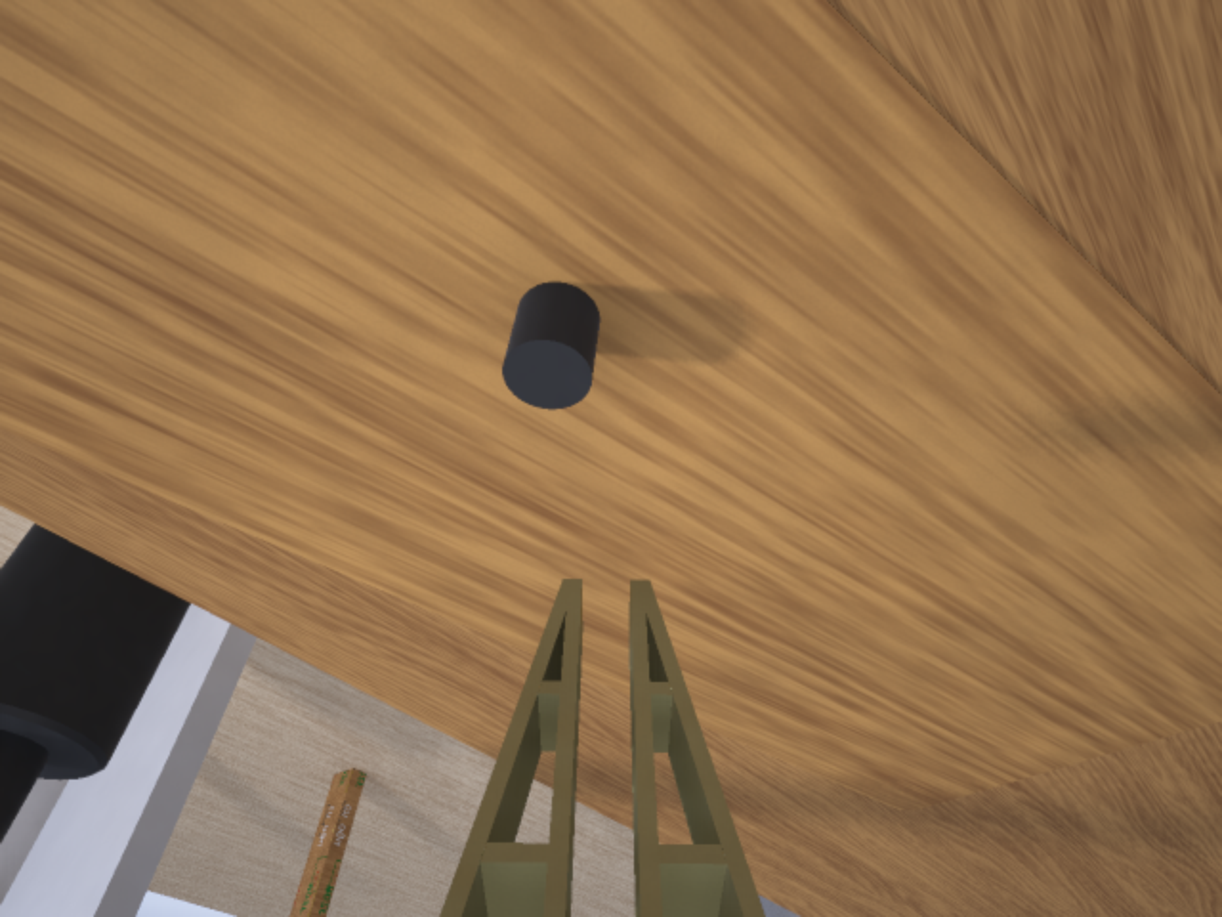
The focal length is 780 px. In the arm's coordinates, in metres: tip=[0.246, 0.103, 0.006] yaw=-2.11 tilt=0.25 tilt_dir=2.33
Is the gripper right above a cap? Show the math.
Cap: pixel (552, 346)
Where the gripper would land: (625, 382)
Error right in the picture ≈ -0.015 m
Error up in the picture ≈ 0.029 m
Picture right, in the arm's axes = (cos(yaw), sin(yaw)) = (cos(-2.11), sin(-2.11)) = (-0.513, -0.858)
Picture up, in the arm's axes = (-sin(yaw), cos(yaw)) = (0.858, -0.513)
Move = error right × picture right + error up × picture up = -0.015 × (-0.513, -0.858) + 0.029 × (0.858, -0.513) = (0.033, -0.002) m
Goal = tip + move = (0.246, 0.103) + (0.033, -0.002) = (0.279, 0.101) m
Distance to move = √(0.033² + (-0.002)²) = 0.033 m
Lined up (within 0.02 m)? 0.033 ≥ 0.02, so no
